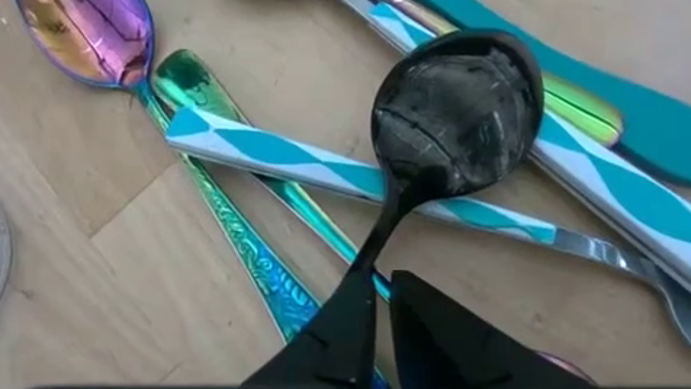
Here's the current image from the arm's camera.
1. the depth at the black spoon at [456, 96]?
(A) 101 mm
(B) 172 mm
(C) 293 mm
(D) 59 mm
(A)
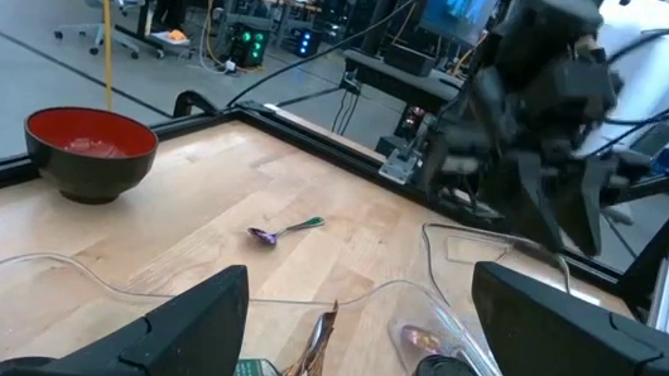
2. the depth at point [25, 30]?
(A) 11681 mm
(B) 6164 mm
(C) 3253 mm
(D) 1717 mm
(C)
